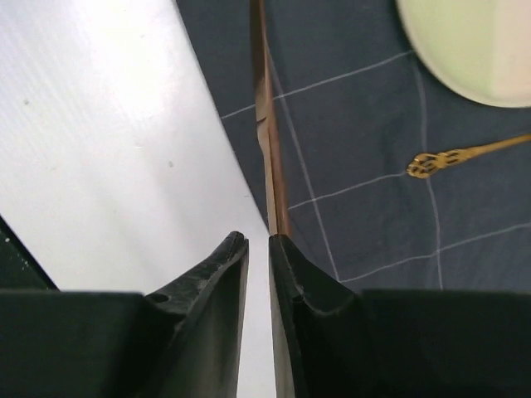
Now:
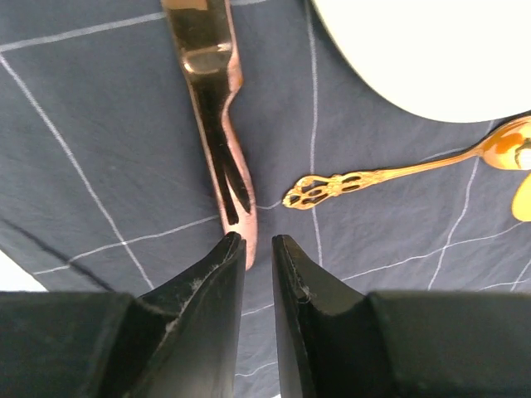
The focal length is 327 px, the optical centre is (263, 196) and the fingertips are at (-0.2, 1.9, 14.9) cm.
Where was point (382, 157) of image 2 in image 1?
[472, 138]
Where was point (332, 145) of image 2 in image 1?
[436, 132]
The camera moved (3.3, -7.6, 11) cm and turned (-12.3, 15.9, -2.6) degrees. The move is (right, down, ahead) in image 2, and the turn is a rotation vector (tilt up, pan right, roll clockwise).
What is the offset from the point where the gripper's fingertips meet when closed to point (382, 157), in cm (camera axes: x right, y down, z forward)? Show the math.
In image 1: (472, 138)
Lens distortion: small
Corrected for the turn = (472, 138) rotated by (12.3, -15.9, 2.6) degrees = (372, 81)
Shift in y = 81 - 157 = -76 px
Pixels from centre = 81 - 196 = -115 px
Depth = (focal length * move down - pixels from centre * move ahead) / shift = (327 * (-7.6) - (-115) * 11) / (-76) = (-2485.2 - (-1265)) / (-76) = -1220.2 / (-76) = 16.1 cm
Right of the camera = (x - centre x) * depth / focal length = (382 - 263) * 16.1 / 327 = 5.9 cm
Down from the camera = (y - centre y) * depth / focal length = (157 - 196) * 16.1 / 327 = -1.9 cm
Offset = (right, down, depth) - fingertips = (5.9, -1.9, 16.1) - (-0.2, 1.9, 14.9) = (6.1, -3.8, 1.2) cm
Is that point where the fingertips would close? no
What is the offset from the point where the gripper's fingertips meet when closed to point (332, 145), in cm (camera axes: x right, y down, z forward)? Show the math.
In image 1: (436, 132)
Lens distortion: small
Corrected for the turn = (436, 132) rotated by (12.3, -15.9, 2.6) degrees = (343, 71)
Shift in y = 71 - 145 = -74 px
Pixels from centre = 71 - 196 = -125 px
Depth = (focal length * move down - pixels from centre * move ahead) / shift = (327 * (-7.6) - (-125) * 11) / (-74) = (-2485.2 - (-1375)) / (-74) = -1110.2 / (-74) = 15.0 cm
Right of the camera = (x - centre x) * depth / focal length = (332 - 263) * 15.0 / 327 = 3.2 cm
Down from the camera = (y - centre y) * depth / focal length = (145 - 196) * 15.0 / 327 = -2.3 cm
Offset = (right, down, depth) - fingertips = (3.2, -2.3, 15.0) - (-0.2, 1.9, 14.9) = (3.4, -4.2, 0.1) cm
Is that point where the fingertips would close? no
